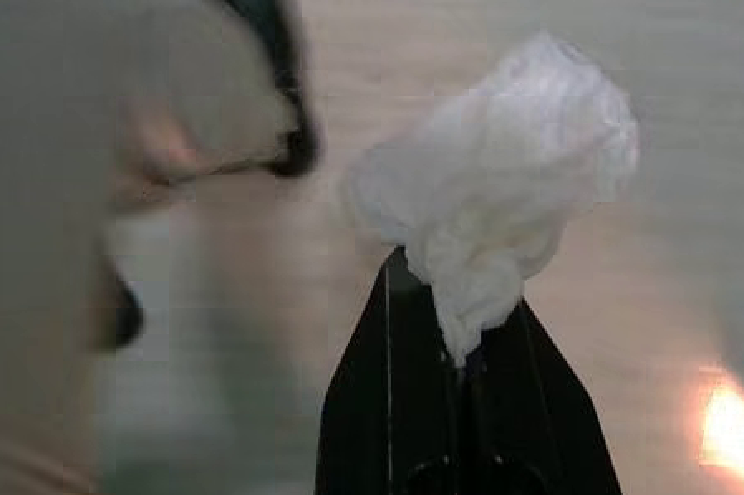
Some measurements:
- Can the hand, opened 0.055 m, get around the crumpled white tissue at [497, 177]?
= Yes.
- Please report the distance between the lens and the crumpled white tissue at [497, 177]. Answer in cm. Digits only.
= 8.8
